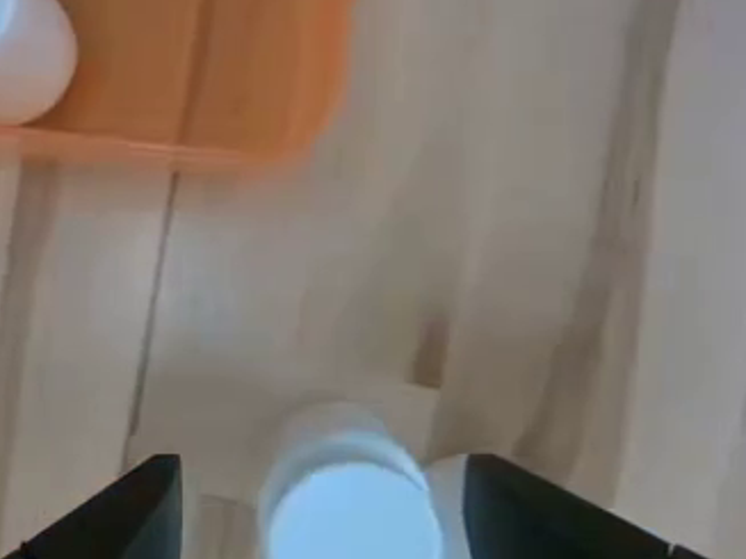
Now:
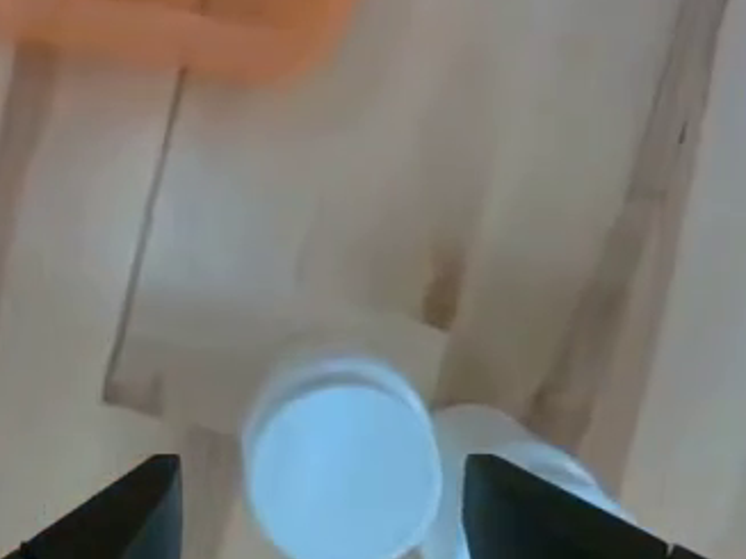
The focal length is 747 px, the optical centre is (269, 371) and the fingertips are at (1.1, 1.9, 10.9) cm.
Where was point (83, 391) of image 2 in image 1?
[103, 467]
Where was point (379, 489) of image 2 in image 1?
[386, 555]
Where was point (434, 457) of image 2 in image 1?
[433, 520]
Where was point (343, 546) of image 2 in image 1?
out of view
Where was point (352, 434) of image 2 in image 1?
[357, 505]
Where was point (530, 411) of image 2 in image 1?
[519, 454]
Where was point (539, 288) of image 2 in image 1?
[520, 339]
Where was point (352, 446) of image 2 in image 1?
[358, 515]
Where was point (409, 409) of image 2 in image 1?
[409, 480]
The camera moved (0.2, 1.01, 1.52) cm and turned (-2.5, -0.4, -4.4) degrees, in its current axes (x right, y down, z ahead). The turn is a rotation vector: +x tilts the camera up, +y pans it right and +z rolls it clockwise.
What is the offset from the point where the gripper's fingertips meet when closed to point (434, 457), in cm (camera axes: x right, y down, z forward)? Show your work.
Same point in image 1: (433, 520)
Lens distortion: small
With the camera's turn undone = (433, 520) rotated by (2.5, 0.4, 4.4) degrees = (427, 499)
Parallax in y = 499 - 457 = 42 px
Pixels from centre = 499 - 371 = 128 px
Depth = (focal length * move down - pixels from centre * move ahead) / parallax = (747 * 1.01 - 128 * 1.52) / 42 = (754.47 - 194.56) / 42 = 559.91 / 42 = 13.3 cm
Right of the camera = (x - centre x) * depth / focal length = (434 - 269) * 13.3 / 747 = 2.9 cm
Down from the camera = (y - centre y) * depth / focal length = (457 - 371) * 13.3 / 747 = 1.5 cm
From the fingertips = (right, down, depth) - fingertips = (2.9, 1.5, 13.3) - (1.1, 1.9, 10.9) = (1.8, -0.4, 2.4) cm
Between the fingers? no
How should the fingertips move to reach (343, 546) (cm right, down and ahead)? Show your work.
Same point in image 1: out of view, so can't triangulate
Depth by eye: about 14.0 cm
Right of the camera = (x - centre x) * depth / focal length = (343 - 269) * 14.0 / 747 = 1.4 cm
Down from the camera = (y - centre y) * depth / focal length = (546 - 371) * 14.0 / 747 = 3.3 cm
From the fingertips = (right, down, depth) - fingertips = (1.4, 3.3, 14.0) - (1.1, 1.9, 10.9) = (0.3, 1.4, 3.1) cm
Between the fingers? no
